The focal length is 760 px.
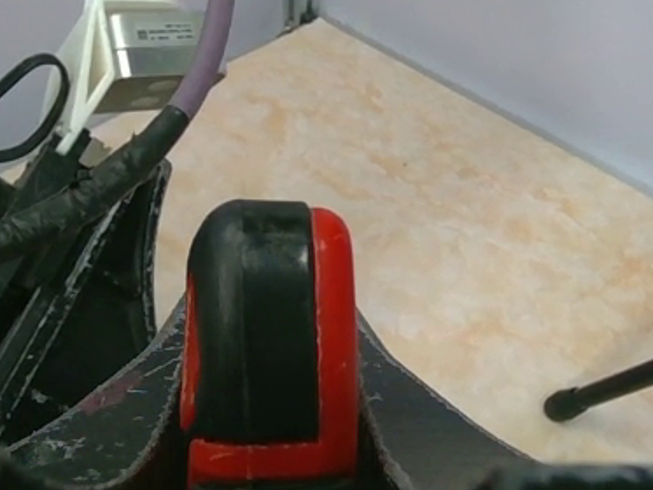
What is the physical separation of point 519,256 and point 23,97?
0.437m

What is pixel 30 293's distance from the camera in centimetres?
20.1

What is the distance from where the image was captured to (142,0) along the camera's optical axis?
0.749 feet

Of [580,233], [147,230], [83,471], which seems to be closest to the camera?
[83,471]

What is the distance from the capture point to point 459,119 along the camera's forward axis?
2.287ft

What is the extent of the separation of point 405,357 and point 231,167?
0.535 meters

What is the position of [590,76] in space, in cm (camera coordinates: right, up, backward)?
(22.8, 14.7, -65.6)

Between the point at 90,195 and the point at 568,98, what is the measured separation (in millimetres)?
593

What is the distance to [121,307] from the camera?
215 mm

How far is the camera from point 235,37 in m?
0.805

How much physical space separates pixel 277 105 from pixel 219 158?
0.090 metres

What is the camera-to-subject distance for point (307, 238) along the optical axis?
8.7cm

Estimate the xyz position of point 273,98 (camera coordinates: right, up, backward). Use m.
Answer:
(-0.050, 0.137, -0.702)

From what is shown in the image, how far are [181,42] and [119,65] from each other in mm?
23

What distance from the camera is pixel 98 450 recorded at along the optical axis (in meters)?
0.076

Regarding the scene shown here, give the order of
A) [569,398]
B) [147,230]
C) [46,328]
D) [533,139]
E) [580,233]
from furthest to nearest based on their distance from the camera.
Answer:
[533,139] → [580,233] → [569,398] → [147,230] → [46,328]

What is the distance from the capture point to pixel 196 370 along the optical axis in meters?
0.086

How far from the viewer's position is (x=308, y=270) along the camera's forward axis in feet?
0.283

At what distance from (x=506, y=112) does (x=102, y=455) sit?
0.691m

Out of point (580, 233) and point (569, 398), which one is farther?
point (580, 233)

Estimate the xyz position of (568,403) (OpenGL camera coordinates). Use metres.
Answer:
(0.146, -0.096, -0.470)

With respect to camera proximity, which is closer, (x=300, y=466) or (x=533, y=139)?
(x=300, y=466)

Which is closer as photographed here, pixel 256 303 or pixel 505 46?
pixel 256 303
